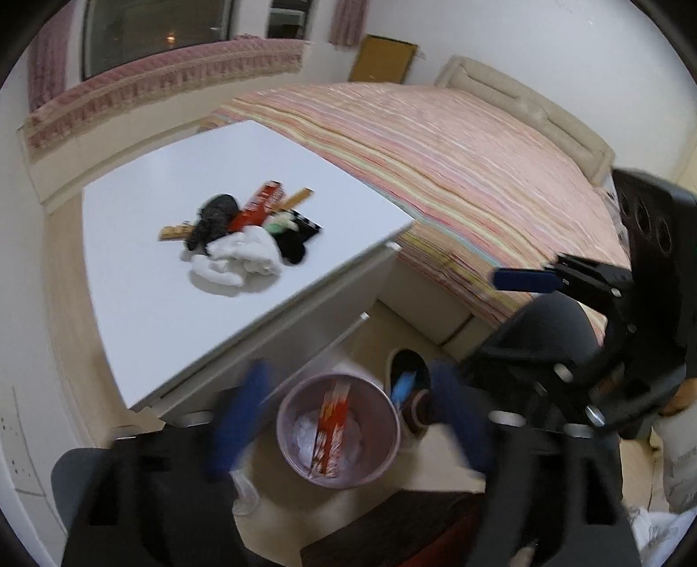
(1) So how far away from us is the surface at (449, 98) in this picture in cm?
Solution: 143.3 centimetres.
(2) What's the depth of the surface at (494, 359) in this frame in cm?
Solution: 11.3 centimetres.
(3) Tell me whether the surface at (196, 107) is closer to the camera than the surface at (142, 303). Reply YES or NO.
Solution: NO.
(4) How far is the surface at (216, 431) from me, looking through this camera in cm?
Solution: 6.9 centimetres.
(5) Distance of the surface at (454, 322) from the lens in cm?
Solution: 57.7 centimetres.
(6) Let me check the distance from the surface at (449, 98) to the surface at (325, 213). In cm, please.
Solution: 179.0 centimetres.
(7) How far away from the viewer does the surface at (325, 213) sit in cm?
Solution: 28.8 centimetres.
